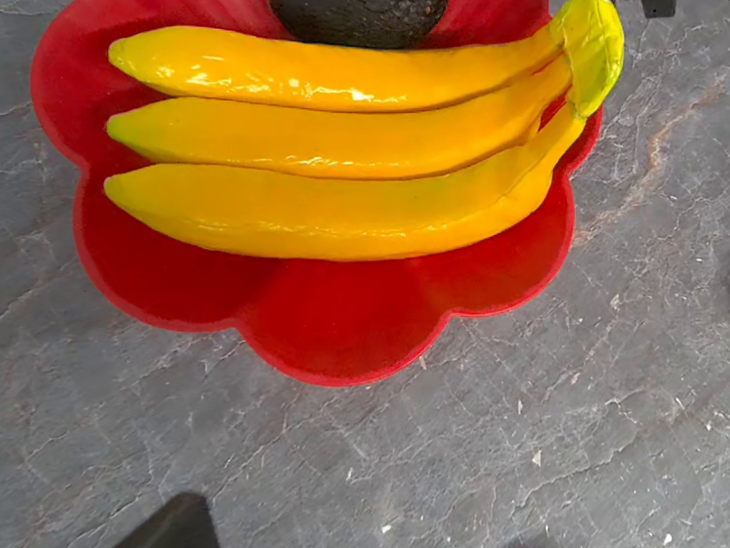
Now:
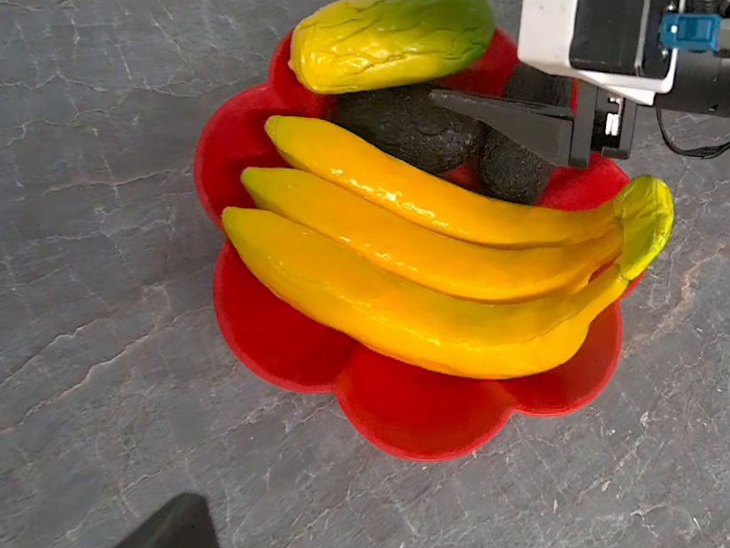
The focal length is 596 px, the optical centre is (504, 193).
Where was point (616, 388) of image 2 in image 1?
[580, 274]
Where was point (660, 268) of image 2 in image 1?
[624, 134]
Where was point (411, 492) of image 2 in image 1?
[355, 415]
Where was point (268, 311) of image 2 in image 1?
[151, 245]
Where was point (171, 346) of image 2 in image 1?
[61, 298]
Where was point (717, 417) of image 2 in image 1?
[697, 288]
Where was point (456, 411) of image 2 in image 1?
[385, 325]
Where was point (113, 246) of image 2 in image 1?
out of view
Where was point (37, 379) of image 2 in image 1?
out of view
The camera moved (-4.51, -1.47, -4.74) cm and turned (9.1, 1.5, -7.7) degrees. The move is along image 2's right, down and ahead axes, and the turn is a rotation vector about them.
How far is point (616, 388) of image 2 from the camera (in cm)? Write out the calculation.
Match in image 1: (580, 274)
Lens distortion: small, but non-square pixels can throw off triangulation
Depth ≈ 37.1 cm
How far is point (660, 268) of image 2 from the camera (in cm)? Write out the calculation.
Match in image 1: (624, 134)
Lens distortion: small
With the camera's turn undone = (624, 134) rotated by (-9.1, -1.5, 7.7) degrees = (608, 244)
Disparity in x = 608 - 660 = -52 px
Pixels from centre = 608 - 504 = 104 px
Depth = (focal length · move right - pixels from centre · move ahead) / disparity = (596 · (-4.51) - 104 · (-4.74)) / (-52) = (-2687.96 - (-492.96)) / (-52) = -2195 / (-52) = 42.2 cm
